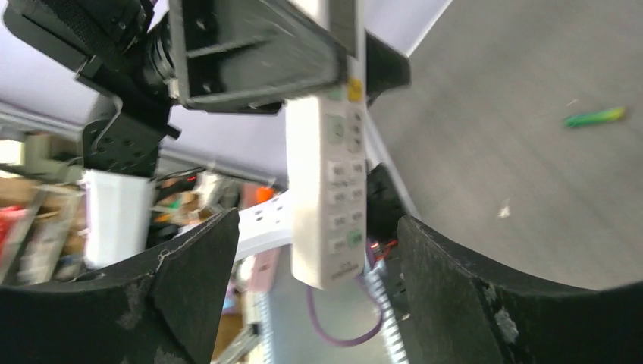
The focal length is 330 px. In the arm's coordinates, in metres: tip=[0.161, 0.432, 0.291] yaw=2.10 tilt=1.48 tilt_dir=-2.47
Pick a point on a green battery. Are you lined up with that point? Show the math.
Green battery: at (610, 115)
Going straight down, the gripper lands at: (316, 220)
Offset right in the picture ≈ 0.076 m
Offset up in the picture ≈ 0.138 m
Picture right, in the arm's axes = (cos(yaw), sin(yaw)) = (cos(2.10), sin(2.10)) = (-0.505, 0.863)
Picture up, in the arm's axes = (-sin(yaw), cos(yaw)) = (-0.863, -0.505)
Move = offset right × picture right + offset up × picture up = 0.076 × (-0.505, 0.863) + 0.138 × (-0.863, -0.505) = (-0.157, -0.004) m
Target = tip + move = (0.161, 0.432) + (-0.157, -0.004) = (0.004, 0.428) m
Distance to move = √((-0.157)² + (-0.004)²) = 0.157 m
Lined up (within 0.02 m)? 0.157 ≥ 0.02, so no
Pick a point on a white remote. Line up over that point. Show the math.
White remote: at (324, 117)
Going straight down, the gripper lands at: (316, 220)
Offset right in the picture ≈ 0.030 m
Offset up in the picture ≈ 0.032 m
Picture right, in the arm's axes = (cos(yaw), sin(yaw)) = (cos(2.10), sin(2.10)) = (-0.505, 0.863)
Picture up, in the arm's axes = (-sin(yaw), cos(yaw)) = (-0.863, -0.505)
Move = offset right × picture right + offset up × picture up = 0.030 × (-0.505, 0.863) + 0.032 × (-0.863, -0.505) = (-0.043, 0.010) m
Target = tip + move = (0.161, 0.432) + (-0.043, 0.010) = (0.118, 0.442) m
Distance to move = √((-0.043)² + 0.010²) = 0.044 m
Lined up already (within 0.02 m)? 0.044 ≥ 0.02, so no
